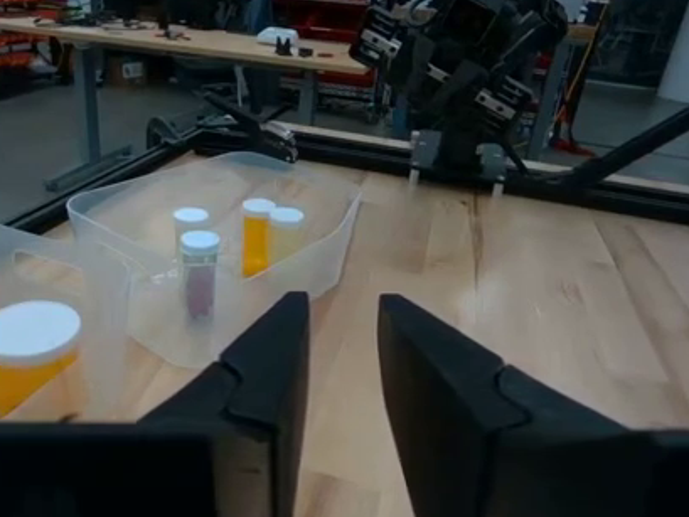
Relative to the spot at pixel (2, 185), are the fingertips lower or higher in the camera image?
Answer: lower
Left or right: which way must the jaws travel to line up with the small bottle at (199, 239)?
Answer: left
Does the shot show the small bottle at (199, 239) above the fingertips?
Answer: yes
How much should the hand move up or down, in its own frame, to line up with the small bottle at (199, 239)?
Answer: 0.077m down
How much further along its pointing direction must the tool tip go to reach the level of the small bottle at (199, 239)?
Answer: 0.247m
